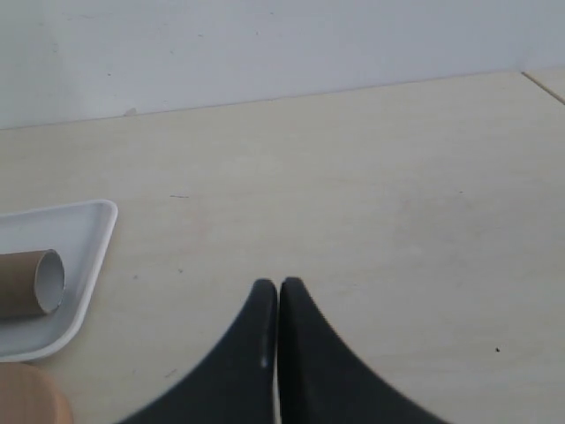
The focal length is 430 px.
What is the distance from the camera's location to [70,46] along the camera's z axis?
61.4 centimetres

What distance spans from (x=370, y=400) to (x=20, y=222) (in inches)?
19.38

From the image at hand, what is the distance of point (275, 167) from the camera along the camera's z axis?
50.5cm

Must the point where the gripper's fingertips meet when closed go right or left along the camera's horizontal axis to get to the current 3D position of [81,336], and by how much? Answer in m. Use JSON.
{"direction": "left", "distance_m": 0.152}

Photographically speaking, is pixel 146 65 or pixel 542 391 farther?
pixel 146 65

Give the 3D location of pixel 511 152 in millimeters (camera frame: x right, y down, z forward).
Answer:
(249, -45, 474)

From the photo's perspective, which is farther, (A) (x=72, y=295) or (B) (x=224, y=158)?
(B) (x=224, y=158)

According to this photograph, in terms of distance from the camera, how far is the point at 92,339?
332mm

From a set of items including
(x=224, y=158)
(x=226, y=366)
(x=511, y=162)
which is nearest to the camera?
(x=226, y=366)

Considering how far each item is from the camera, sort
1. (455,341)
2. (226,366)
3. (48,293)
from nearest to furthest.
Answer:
(226,366) < (455,341) < (48,293)

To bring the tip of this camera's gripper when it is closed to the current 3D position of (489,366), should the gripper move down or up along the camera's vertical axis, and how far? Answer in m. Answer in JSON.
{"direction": "down", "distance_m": 0.077}

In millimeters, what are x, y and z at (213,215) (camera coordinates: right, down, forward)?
(-69, 21, 444)

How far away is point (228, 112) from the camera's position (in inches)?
25.51

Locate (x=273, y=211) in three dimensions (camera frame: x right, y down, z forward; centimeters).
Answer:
(-0.8, 1.7, 43.6)

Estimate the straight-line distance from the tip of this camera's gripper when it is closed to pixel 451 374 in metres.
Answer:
0.208

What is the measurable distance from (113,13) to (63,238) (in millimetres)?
326

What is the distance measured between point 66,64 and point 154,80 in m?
0.122

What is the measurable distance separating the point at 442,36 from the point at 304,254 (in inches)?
16.63

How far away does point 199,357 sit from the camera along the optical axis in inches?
12.15

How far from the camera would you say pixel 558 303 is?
31.1 centimetres

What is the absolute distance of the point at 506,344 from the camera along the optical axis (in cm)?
29.0

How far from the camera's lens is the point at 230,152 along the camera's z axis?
1.793ft

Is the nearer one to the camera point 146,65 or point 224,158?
point 224,158

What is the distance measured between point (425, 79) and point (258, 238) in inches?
16.11

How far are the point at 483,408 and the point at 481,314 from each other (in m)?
0.071

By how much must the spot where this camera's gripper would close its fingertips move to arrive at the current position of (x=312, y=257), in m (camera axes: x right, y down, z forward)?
(0.028, 0.023, 0.256)

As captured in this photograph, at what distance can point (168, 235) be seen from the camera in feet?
1.391
